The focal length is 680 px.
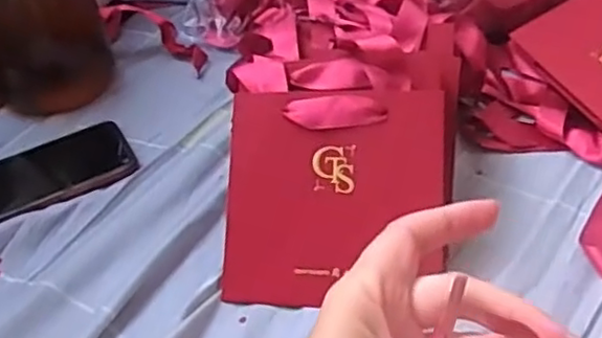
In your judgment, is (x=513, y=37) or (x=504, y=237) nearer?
(x=504, y=237)

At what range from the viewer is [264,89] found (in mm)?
465

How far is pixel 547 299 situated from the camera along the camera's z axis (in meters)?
0.42

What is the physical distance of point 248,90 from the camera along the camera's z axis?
46.5 centimetres

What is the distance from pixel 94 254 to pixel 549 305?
308mm

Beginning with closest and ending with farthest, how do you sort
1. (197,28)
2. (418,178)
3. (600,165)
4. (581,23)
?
(418,178) → (600,165) → (581,23) → (197,28)

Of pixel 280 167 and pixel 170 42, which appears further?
pixel 170 42

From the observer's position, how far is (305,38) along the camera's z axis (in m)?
0.53

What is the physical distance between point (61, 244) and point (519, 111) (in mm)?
382

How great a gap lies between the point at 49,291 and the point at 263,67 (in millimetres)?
209

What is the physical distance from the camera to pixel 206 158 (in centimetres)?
56.0

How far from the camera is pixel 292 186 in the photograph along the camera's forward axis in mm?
444

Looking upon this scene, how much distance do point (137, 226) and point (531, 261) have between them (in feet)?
0.91

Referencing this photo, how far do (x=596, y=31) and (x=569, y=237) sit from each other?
195 mm

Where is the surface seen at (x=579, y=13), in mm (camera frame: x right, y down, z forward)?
(234, -131, 577)

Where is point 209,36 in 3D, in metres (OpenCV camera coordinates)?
(-0.091, -0.133, 0.676)

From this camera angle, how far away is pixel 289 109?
0.45 metres

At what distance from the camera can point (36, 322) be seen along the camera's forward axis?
1.431 ft

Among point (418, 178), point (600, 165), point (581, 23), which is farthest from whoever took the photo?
point (581, 23)

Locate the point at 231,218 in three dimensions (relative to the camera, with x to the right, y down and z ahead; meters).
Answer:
(-0.046, 0.032, 0.449)

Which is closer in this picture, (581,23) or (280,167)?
(280,167)

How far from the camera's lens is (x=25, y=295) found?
17.97 inches

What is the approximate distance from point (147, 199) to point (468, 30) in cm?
28.3
